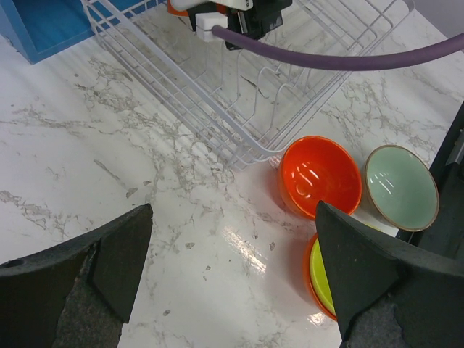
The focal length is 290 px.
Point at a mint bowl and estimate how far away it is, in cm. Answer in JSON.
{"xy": [401, 187], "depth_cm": 41.1}
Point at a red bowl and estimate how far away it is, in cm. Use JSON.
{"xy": [320, 176], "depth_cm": 38.8}
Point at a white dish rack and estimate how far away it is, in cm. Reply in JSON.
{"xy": [239, 109], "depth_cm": 41.5}
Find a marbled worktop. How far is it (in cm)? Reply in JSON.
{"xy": [109, 159], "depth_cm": 33.5}
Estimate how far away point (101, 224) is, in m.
0.31
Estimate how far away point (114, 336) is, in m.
0.10
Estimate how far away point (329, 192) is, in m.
0.38
